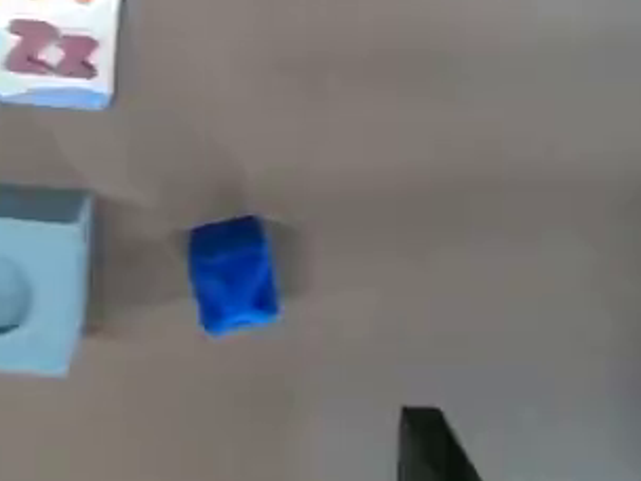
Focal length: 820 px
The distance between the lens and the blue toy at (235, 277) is 46.8 centimetres.
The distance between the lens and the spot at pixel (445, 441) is 13.0 centimetres.
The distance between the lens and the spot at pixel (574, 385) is 59.7 centimetres.
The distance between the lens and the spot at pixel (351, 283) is 55.3 centimetres.
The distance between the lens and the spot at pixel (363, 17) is 50.5 centimetres.
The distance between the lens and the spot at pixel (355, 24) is 50.5 centimetres.
